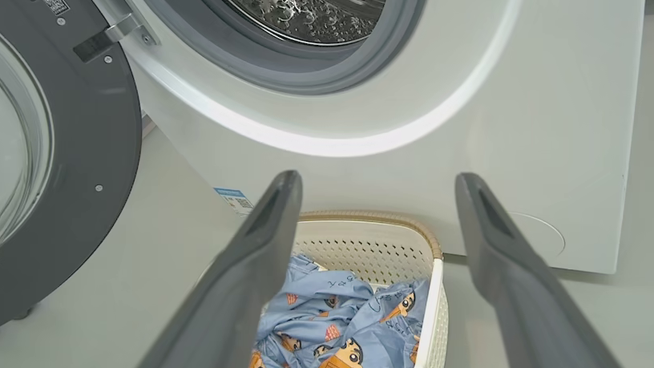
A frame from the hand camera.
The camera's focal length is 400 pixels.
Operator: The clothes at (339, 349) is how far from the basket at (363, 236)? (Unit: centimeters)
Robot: About 13.1 cm.
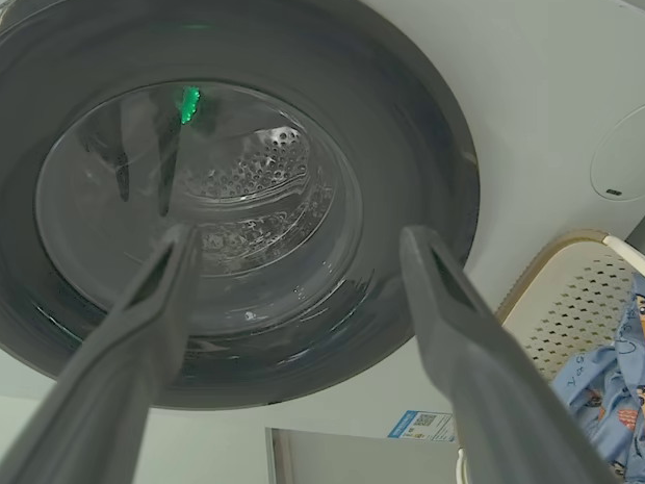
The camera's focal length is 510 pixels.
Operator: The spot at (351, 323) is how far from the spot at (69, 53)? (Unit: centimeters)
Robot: About 34.2 cm.
